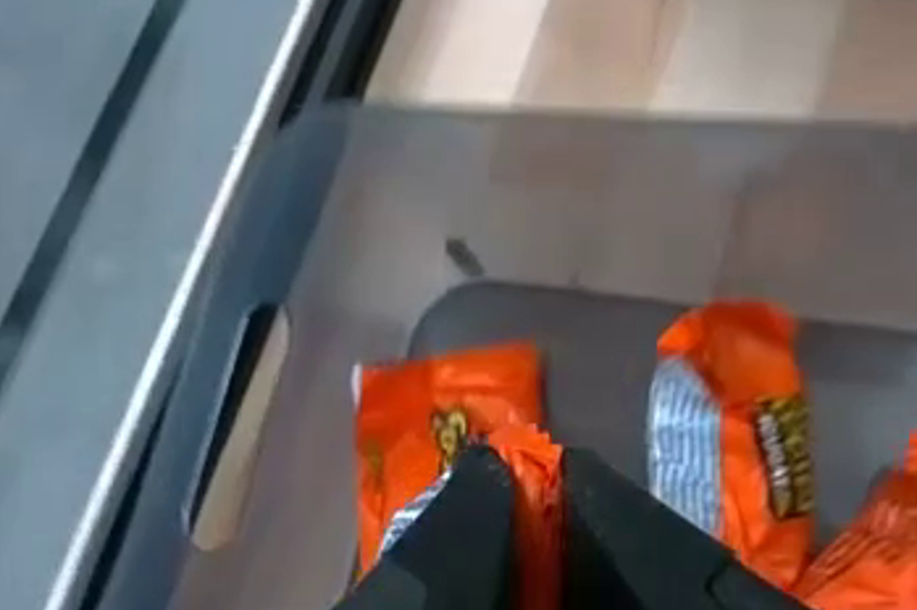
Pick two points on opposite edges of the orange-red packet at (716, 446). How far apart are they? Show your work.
Real span ~ 3.4 cm
Opposite edges: (651, 450), (808, 442)
Apparent span = sqrt((808 - 651)**2 + (450 - 442)**2) = 157 px
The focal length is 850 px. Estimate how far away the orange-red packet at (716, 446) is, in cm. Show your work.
Depth = focal length * real span / apparent span = 850 * 3.4 / 157 = 18.4 cm
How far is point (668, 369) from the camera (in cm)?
20.0
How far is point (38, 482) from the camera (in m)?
1.39
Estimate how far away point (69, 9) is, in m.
1.72
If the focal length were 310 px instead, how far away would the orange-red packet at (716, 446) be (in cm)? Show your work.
Depth = focal length * real span / apparent span = 310 * 3.4 / 157 = 6.7 cm
